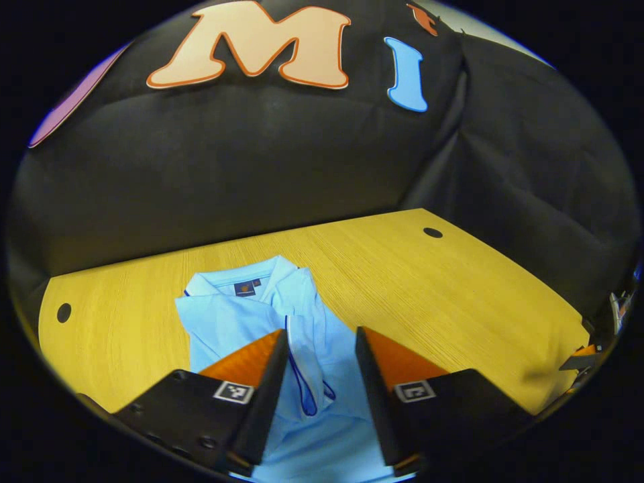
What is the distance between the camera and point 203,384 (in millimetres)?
60

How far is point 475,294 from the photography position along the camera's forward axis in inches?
10.63

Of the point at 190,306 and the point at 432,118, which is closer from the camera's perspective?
the point at 190,306

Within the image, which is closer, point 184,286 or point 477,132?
point 184,286

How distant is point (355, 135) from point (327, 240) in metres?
0.249

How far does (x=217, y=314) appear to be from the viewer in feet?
0.702

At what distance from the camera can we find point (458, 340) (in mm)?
198

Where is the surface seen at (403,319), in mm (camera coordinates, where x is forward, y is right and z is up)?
(235, 100, -109)

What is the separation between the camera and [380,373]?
81 mm

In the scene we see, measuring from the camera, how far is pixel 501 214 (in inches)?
21.95

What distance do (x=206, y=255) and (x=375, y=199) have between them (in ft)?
1.339

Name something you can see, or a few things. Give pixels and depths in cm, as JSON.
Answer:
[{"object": "light blue polo shirt", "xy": [243, 321], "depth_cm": 20.5}]

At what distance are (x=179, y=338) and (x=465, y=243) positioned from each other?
0.567 metres

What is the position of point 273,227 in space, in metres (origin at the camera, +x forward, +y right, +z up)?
(0.410, -0.095, 0.032)

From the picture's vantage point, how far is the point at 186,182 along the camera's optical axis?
27.7 centimetres

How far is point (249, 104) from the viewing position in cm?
25.6

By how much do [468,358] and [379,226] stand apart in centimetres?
35.5

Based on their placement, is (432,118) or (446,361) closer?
(446,361)
